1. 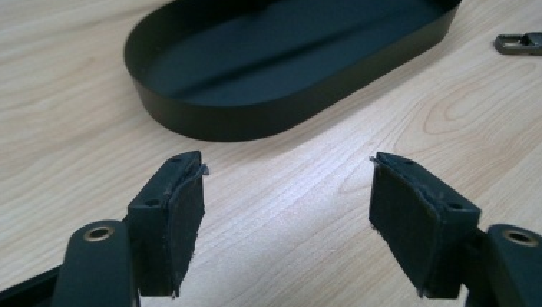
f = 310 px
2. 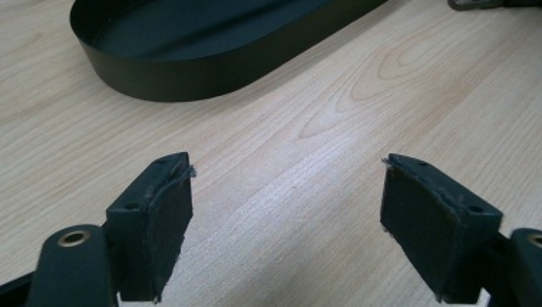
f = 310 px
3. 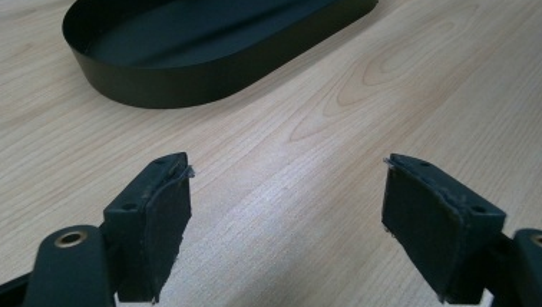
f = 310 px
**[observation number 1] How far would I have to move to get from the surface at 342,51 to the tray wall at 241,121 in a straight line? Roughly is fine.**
Roughly 12 cm.

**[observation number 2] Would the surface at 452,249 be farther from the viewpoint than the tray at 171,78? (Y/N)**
N

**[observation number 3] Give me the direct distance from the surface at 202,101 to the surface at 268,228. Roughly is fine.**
About 10 cm, straight-line.

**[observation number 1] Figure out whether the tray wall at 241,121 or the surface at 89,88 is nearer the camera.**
The tray wall at 241,121 is in front.

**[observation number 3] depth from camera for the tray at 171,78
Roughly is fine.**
Estimated at 18 cm.

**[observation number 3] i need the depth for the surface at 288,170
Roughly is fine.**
That's 17 cm.

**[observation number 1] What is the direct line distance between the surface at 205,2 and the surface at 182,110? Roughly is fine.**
Approximately 14 cm.

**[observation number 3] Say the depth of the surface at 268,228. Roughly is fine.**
About 15 cm from the camera.

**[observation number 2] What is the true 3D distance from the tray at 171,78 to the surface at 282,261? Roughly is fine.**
Somewhere around 12 cm.

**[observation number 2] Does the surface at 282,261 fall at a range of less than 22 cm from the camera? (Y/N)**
Y

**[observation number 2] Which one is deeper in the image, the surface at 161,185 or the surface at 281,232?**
Probably the surface at 281,232.

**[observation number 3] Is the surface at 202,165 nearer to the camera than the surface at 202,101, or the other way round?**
Looks like the surface at 202,165.

